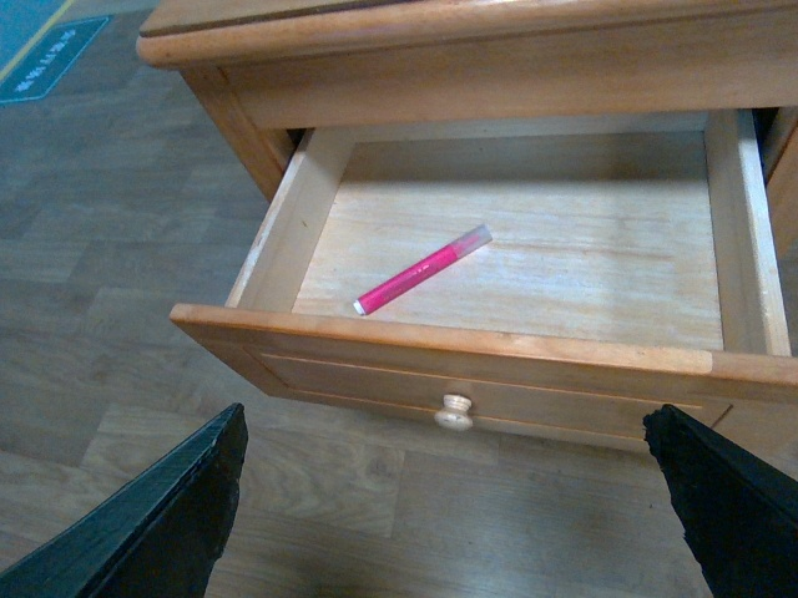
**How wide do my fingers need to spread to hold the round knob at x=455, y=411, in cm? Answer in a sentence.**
The estimated width of the round knob at x=455, y=411 is 2.2 cm.

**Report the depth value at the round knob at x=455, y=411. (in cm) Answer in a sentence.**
Looking through the camera, the round knob at x=455, y=411 is about 31.3 cm away.

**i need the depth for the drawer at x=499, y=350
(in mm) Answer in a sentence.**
Measured from the camera, the drawer at x=499, y=350 is 255 mm away.

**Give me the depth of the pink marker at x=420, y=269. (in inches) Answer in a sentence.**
The camera is separated from the pink marker at x=420, y=269 by 16.0 in.

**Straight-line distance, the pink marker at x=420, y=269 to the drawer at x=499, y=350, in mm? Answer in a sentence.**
A string stretched from the pink marker at x=420, y=269 to the drawer at x=499, y=350 would measure 164 mm.

